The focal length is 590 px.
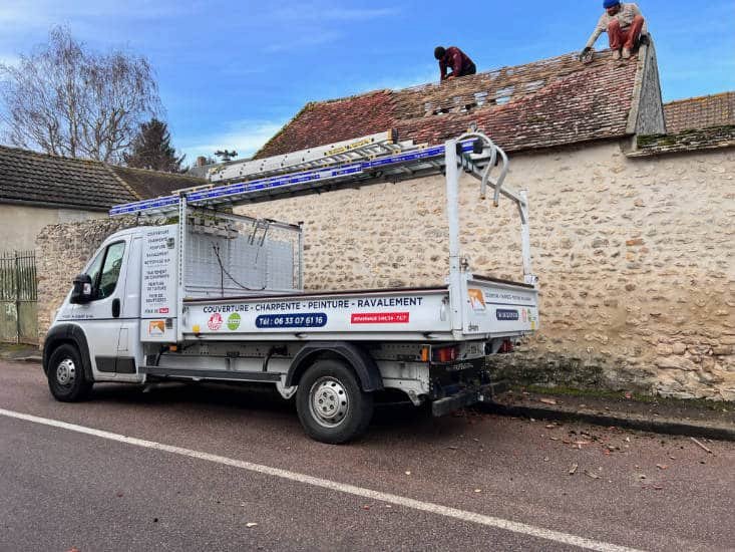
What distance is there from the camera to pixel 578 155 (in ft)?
28.7

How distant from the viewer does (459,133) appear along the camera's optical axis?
1036cm

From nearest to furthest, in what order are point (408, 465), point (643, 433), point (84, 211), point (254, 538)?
point (254, 538), point (408, 465), point (643, 433), point (84, 211)

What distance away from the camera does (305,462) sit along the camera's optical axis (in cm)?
521

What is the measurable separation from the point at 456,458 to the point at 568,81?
7687 mm

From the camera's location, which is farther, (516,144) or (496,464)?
(516,144)

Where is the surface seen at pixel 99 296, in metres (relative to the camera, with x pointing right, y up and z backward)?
(-3.58, -0.27, -7.83)

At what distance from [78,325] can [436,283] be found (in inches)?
217

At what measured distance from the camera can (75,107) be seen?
29031 millimetres

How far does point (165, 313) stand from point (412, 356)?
128 inches

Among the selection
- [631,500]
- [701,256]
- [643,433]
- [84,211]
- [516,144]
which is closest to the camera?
[631,500]

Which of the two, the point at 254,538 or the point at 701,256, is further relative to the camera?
the point at 701,256

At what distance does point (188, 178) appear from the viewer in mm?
26281

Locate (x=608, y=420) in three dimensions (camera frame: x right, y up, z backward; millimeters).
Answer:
(2784, -1664, -6770)

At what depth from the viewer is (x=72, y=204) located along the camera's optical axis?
1847cm

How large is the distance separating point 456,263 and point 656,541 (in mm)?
2469

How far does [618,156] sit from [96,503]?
25.3ft

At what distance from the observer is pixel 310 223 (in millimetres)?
11398

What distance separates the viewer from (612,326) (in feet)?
27.5

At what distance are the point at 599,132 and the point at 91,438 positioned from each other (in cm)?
766

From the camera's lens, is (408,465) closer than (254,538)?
No

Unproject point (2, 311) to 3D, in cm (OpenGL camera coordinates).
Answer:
(-1007, -98, -1614)

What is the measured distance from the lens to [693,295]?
775 cm
